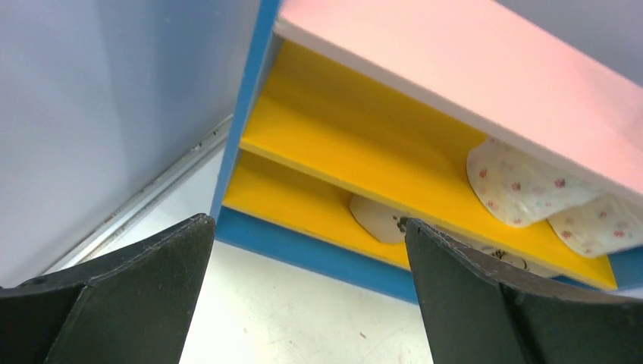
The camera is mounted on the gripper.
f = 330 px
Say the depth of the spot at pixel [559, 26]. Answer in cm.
I'd estimate 43.3cm.
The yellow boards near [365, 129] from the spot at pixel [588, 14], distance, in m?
It comes to 0.340m.
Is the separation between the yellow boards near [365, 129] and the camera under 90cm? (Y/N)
Y
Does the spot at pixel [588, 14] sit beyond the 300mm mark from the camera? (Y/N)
Y
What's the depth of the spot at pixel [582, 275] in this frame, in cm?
Around 39.3cm.
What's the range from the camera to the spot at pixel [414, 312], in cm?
Close to 59.6cm.
